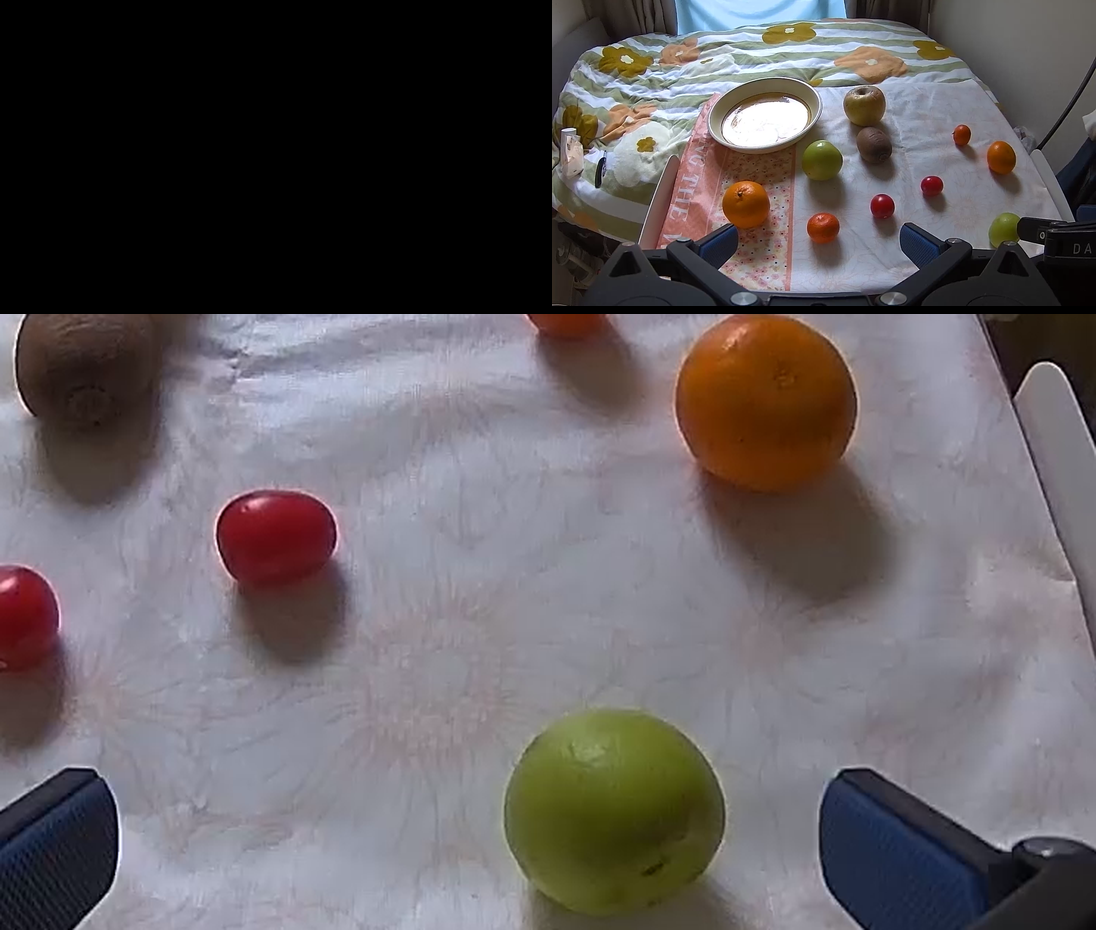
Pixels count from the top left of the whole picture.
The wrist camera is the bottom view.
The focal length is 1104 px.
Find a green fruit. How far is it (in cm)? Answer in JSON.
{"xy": [612, 810], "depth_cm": 25.1}
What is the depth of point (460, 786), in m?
0.30
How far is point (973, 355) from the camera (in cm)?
37.7
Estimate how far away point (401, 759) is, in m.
0.31
